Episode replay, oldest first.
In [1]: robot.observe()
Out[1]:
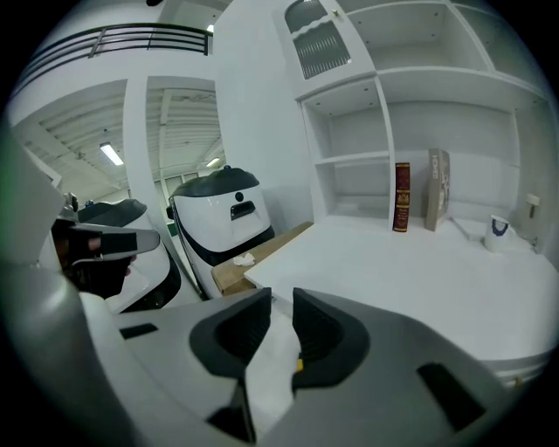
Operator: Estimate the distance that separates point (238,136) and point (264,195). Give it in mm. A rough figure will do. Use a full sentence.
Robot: The segment joining point (238,136) and point (264,195) has a length of 649 millimetres.
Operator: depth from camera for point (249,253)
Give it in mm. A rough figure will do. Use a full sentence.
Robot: As far as I can tell, point (249,253) is 550 millimetres from the camera.
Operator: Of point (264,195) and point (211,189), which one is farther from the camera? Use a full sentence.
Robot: As for point (211,189) and point (264,195), the farther away is point (264,195).
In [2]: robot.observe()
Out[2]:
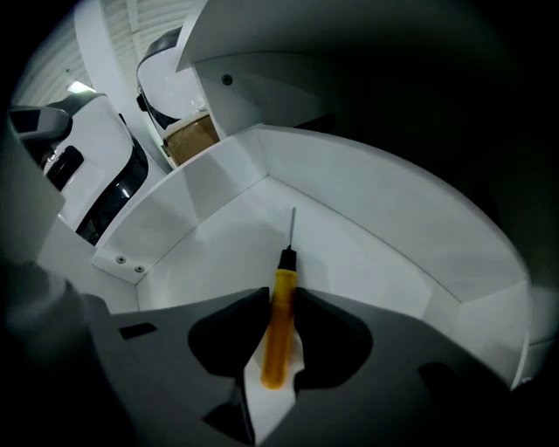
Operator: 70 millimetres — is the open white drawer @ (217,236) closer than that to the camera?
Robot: No.
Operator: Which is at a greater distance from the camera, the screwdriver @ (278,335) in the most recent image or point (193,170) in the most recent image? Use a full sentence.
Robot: As for the screwdriver @ (278,335) in the most recent image and point (193,170) in the most recent image, the farther away is point (193,170) in the most recent image.
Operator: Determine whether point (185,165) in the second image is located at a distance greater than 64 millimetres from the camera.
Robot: Yes.
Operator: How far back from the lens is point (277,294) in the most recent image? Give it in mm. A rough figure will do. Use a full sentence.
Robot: The distance from the camera to point (277,294) in the most recent image is 103 millimetres.
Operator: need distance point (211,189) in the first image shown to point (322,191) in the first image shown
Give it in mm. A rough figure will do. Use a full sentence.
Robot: The estimated distance from point (322,191) in the first image shown to point (211,189) in the first image shown is 523 millimetres.
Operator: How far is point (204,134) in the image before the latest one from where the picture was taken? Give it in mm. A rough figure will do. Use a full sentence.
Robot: Looking through the camera, point (204,134) in the image before the latest one is about 2961 millimetres away.
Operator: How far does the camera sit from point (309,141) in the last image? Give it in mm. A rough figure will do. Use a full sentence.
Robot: Point (309,141) in the last image has a depth from the camera of 115 millimetres.
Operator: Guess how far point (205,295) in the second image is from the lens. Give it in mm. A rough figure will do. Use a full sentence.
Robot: Looking through the camera, point (205,295) in the second image is about 120 millimetres away.
